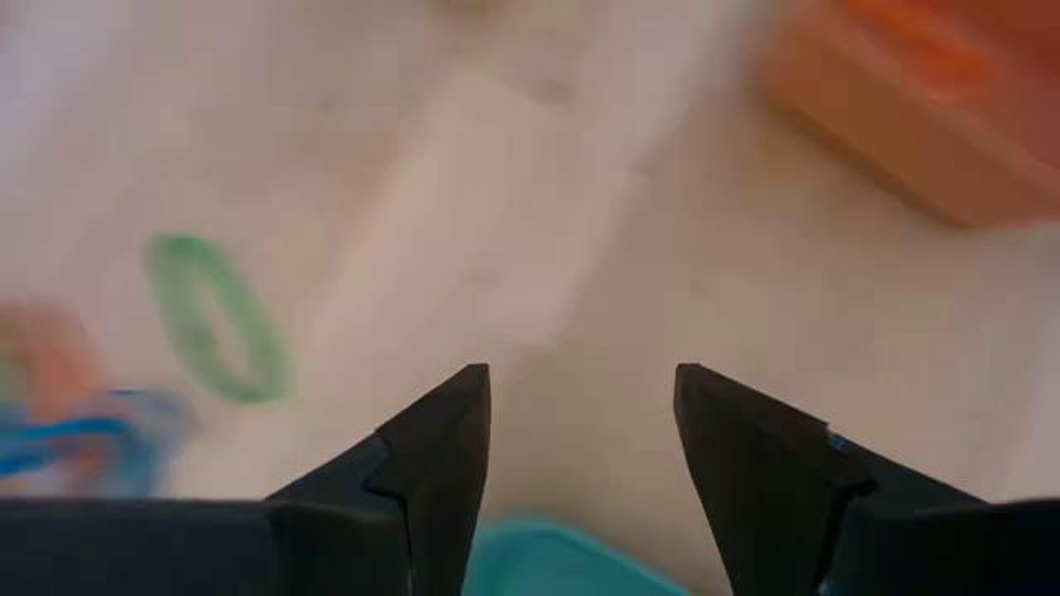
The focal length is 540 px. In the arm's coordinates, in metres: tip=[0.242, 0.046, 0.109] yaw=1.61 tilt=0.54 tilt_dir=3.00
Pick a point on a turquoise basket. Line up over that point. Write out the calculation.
Turquoise basket: pixel (535, 557)
Spot straight below the gripper: (531, 398)
Gap right in the image ~ 0.002 m
Gap up in the image ~ -0.062 m
Image right, in the arm's axes = (cos(yaw), sin(yaw)) = (cos(1.61), sin(1.61)) = (-0.039, 0.999)
Image up, in the arm's axes = (-sin(yaw), cos(yaw)) = (-0.999, -0.039)
Move = gap right * image right + gap up * image up = 0.002 * (-0.039, 0.999) + (-0.062) * (-0.999, -0.039) = (0.062, 0.004) m
Goal = tip + move = (0.242, 0.046) + (0.062, 0.004) = (0.304, 0.050) m
Length of the move = sqrt(0.062**2 + 0.004**2) = 0.062 m
Lined up to begin with (within 0.02 m)? 0.062 >= 0.02, so no
